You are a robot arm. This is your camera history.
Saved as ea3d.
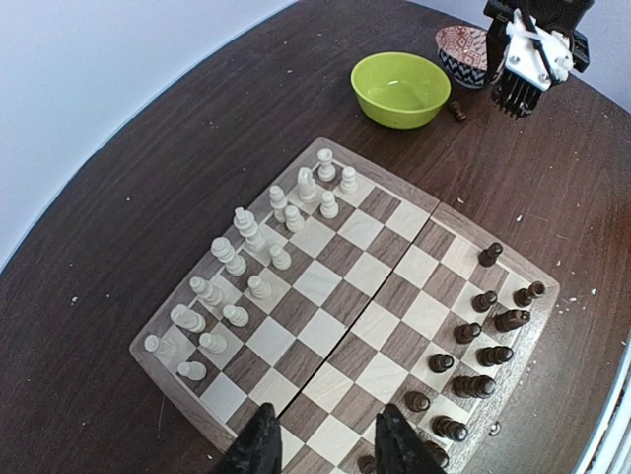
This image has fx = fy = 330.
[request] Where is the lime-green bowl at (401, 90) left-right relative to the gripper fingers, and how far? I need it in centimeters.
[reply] Right by 9.1 cm.
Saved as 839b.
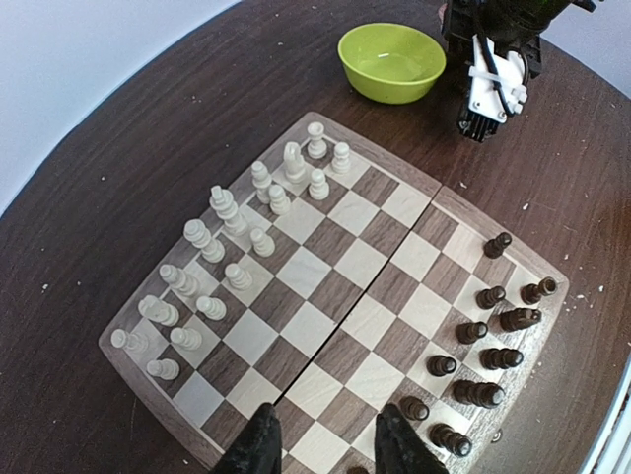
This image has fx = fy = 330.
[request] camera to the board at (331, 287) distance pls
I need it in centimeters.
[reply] 23.7 cm.
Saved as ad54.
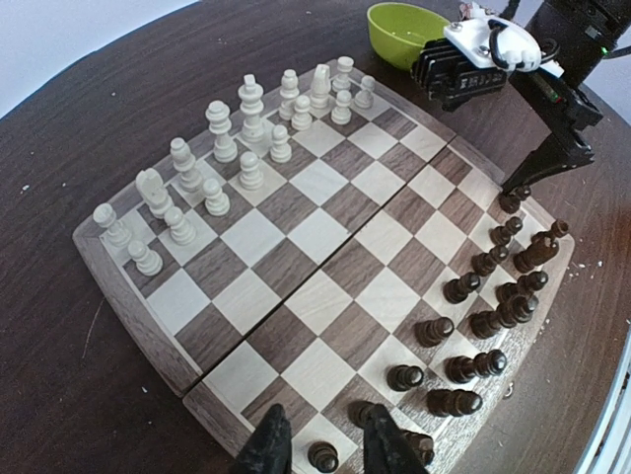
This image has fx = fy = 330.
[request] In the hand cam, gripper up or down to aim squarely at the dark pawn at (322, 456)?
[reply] Down.
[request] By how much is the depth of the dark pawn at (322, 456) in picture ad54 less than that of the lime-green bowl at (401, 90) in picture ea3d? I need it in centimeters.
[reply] 23.3 cm.
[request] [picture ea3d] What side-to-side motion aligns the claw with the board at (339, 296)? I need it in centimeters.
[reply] Right by 0.9 cm.
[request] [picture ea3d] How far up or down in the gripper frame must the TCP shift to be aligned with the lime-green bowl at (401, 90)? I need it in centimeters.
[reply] Up by 10.9 cm.
